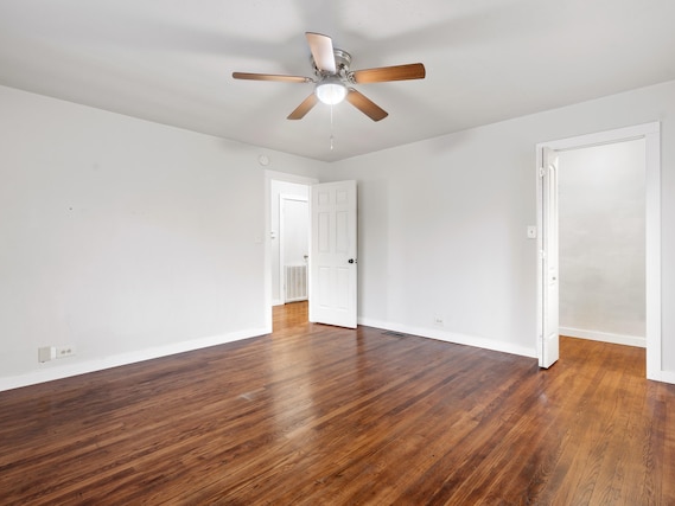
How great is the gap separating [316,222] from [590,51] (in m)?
3.84

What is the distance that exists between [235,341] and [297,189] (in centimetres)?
399

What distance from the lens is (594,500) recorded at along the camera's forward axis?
160 cm

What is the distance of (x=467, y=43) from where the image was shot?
7.48ft

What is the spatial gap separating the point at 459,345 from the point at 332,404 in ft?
6.97

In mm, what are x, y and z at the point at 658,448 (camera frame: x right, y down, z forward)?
(1924, 1170, 1981)

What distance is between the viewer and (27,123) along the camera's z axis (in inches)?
124

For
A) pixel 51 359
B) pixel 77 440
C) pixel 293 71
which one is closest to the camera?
pixel 77 440

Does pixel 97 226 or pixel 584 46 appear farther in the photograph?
pixel 97 226

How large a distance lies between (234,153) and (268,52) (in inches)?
89.1

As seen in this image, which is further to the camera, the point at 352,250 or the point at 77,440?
the point at 352,250

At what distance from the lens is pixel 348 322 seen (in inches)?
198

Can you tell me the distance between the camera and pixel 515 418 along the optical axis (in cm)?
237

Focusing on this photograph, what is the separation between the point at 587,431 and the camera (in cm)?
219

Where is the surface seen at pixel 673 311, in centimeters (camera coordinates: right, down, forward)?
(291, 50, 286)

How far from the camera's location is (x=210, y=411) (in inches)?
102

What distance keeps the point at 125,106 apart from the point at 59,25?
129 centimetres

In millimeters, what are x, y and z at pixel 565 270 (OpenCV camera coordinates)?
(3109, 243, 4559)

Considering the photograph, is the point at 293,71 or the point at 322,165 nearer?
the point at 293,71

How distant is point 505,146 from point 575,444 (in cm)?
297

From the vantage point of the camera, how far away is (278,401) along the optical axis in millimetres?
2725

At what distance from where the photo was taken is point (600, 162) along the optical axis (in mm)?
4219

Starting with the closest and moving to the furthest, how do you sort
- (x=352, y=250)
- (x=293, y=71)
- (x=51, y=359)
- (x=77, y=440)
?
(x=77, y=440) → (x=293, y=71) → (x=51, y=359) → (x=352, y=250)
